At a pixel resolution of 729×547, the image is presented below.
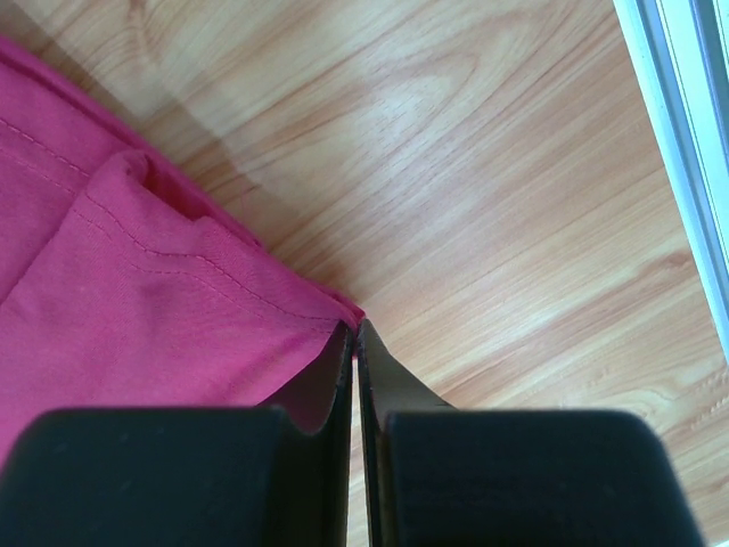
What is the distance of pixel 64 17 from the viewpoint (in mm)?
104

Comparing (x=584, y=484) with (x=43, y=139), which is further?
(x=43, y=139)

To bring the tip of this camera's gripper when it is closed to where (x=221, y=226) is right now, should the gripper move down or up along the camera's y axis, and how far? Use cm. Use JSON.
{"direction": "up", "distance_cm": 3.4}

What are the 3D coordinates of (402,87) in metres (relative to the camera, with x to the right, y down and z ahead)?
(0.012, -0.052, 0.123)

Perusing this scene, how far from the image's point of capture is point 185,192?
12.8 centimetres

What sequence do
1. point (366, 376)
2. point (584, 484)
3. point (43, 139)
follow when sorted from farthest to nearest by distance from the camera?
1. point (43, 139)
2. point (366, 376)
3. point (584, 484)

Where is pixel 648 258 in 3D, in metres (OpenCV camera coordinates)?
(0.110, -0.005, 0.166)

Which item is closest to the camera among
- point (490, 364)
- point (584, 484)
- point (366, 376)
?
point (584, 484)

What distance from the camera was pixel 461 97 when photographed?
0.418 feet

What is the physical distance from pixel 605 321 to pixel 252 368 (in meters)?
0.143

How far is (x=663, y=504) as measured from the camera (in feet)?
0.098

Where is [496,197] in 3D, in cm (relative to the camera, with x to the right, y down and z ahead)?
(4.5, -2.4, 14.5)

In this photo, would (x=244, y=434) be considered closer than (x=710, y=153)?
Yes

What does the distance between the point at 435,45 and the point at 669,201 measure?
0.103 metres

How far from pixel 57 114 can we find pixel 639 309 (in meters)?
0.213

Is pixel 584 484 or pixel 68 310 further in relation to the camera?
pixel 68 310

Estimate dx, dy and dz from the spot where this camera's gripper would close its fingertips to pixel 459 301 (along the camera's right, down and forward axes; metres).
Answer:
(0.038, -0.009, 0.015)

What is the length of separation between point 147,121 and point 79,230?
1.65 inches

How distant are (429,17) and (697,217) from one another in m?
0.125

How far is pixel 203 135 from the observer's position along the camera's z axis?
12.2 centimetres

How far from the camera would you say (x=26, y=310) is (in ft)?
0.478

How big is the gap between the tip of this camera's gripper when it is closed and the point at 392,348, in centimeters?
2.8

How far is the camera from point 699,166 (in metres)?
0.152

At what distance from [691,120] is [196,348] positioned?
186mm

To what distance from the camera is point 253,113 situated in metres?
0.121

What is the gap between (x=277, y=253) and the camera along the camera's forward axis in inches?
5.66

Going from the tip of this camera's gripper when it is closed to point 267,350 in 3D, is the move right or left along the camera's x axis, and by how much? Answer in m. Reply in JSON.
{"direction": "left", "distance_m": 0.033}
